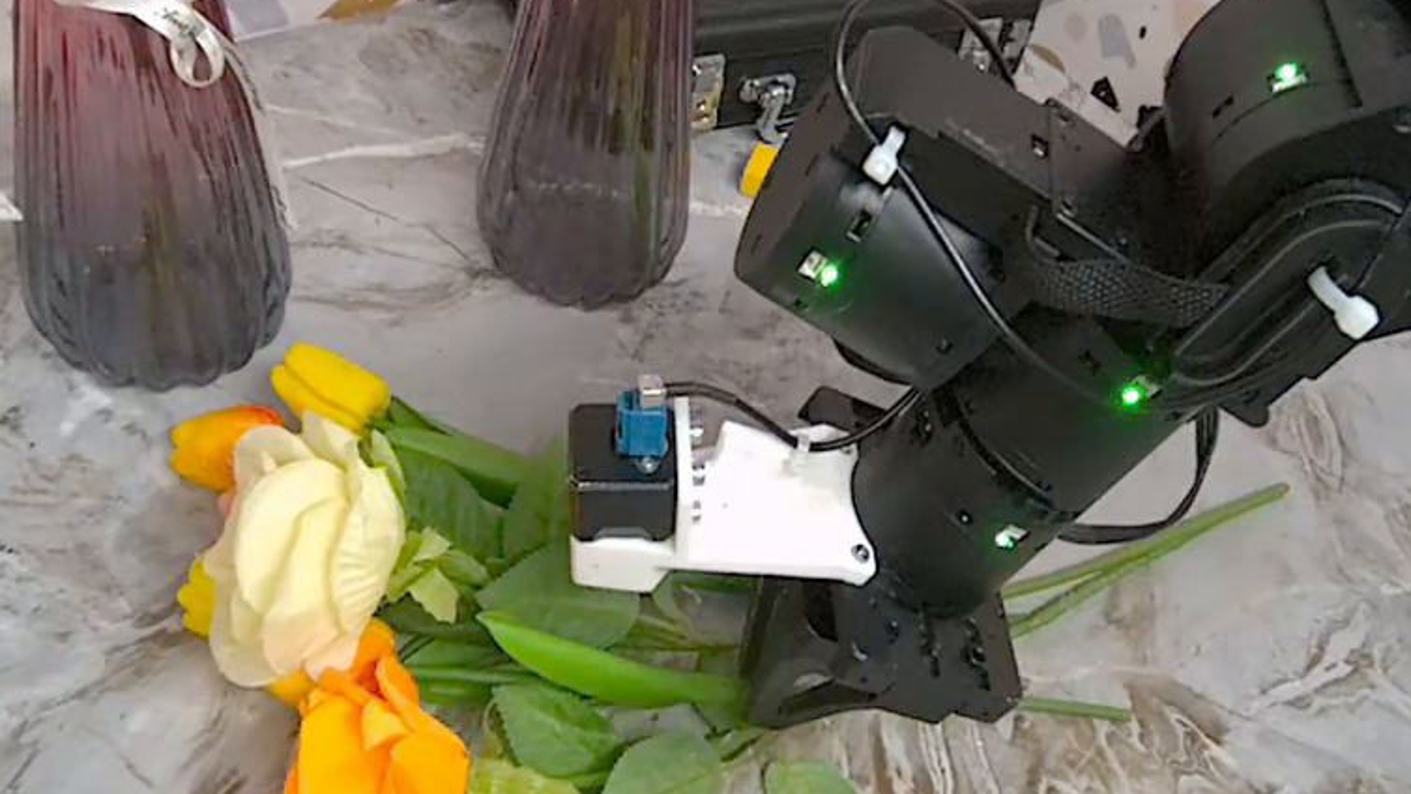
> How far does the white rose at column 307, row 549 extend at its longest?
My estimate is 80 mm.
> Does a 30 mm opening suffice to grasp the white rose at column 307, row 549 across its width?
no
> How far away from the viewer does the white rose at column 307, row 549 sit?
Roughly 387 mm from the viewpoint.
